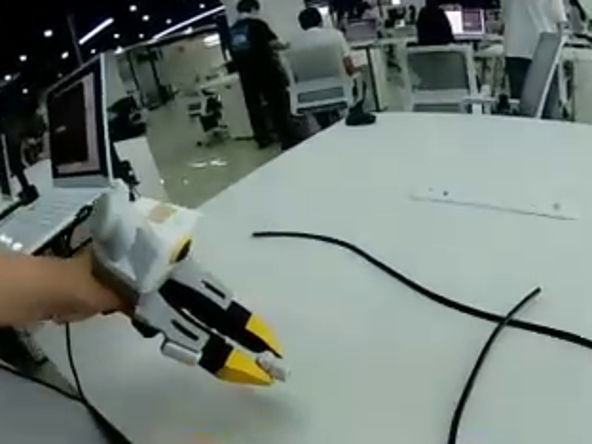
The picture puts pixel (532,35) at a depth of 2.1 metres.
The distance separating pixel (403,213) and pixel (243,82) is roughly 3.6 metres.
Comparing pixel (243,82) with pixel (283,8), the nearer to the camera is pixel (243,82).
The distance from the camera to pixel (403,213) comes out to 0.6 metres.
